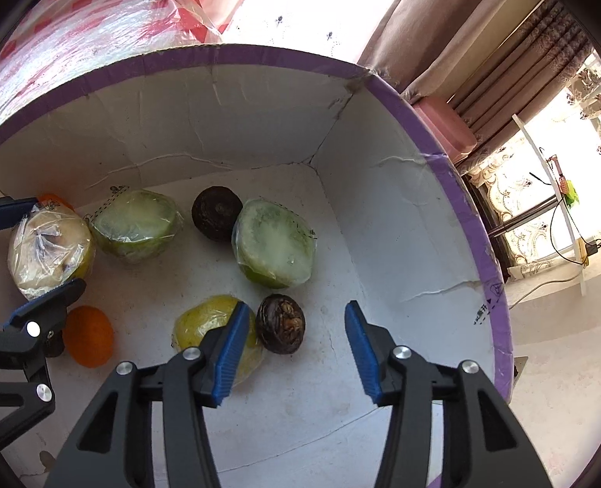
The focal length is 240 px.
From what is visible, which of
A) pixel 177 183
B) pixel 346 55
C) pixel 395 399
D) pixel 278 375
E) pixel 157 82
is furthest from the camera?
pixel 346 55

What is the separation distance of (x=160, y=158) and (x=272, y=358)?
0.17 meters

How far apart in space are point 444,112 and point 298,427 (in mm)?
1040

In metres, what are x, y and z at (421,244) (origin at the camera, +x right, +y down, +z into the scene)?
(0.080, 0.000, 0.144)

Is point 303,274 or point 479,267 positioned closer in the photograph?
point 479,267

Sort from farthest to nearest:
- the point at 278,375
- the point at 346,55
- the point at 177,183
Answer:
the point at 346,55 → the point at 177,183 → the point at 278,375

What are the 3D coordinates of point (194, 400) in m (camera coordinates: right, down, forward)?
(-0.031, 0.045, 0.053)

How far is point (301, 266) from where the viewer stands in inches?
6.12

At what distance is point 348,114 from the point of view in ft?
0.52

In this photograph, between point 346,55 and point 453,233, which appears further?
point 346,55

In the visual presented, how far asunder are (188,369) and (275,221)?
11.0 cm

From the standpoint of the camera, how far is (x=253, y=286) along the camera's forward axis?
6.66 inches

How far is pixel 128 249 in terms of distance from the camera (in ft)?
0.38

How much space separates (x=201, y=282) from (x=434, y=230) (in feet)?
0.53

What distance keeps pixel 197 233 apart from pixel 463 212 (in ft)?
0.59

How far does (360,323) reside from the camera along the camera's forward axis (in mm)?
96

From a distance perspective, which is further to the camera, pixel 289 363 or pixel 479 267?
pixel 289 363

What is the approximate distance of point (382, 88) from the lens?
0.409 ft

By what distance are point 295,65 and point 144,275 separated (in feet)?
0.57

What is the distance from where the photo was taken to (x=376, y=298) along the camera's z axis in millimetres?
187

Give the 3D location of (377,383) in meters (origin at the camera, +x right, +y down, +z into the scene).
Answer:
(0.025, 0.045, 0.065)

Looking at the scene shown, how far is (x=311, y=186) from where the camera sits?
8.47 inches

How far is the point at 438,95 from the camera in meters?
0.78
